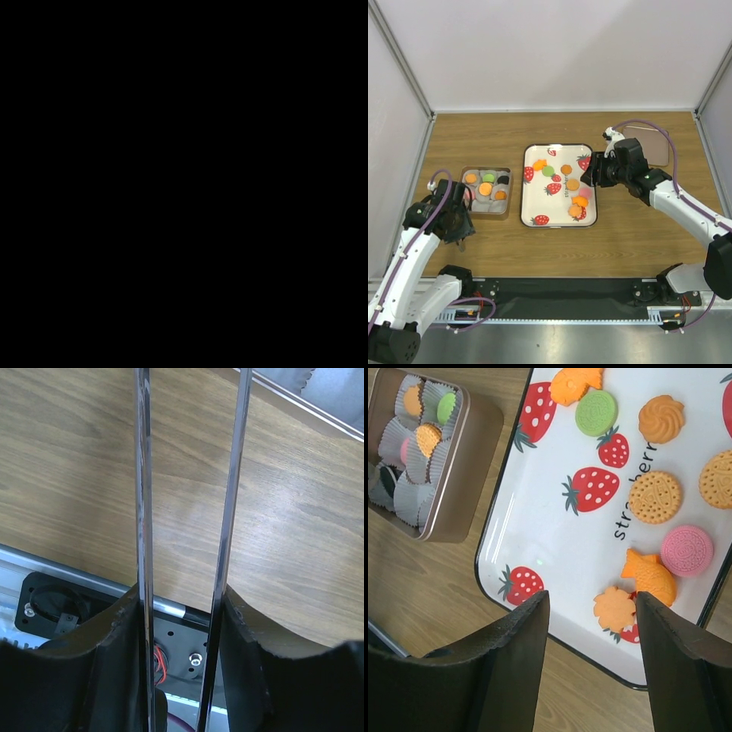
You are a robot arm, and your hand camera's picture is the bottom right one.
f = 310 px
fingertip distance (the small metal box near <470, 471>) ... 0.285 m
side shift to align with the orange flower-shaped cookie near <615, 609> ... 0.023 m right
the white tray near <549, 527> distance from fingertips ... 0.204 m
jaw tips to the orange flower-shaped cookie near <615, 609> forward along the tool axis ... 0.066 m
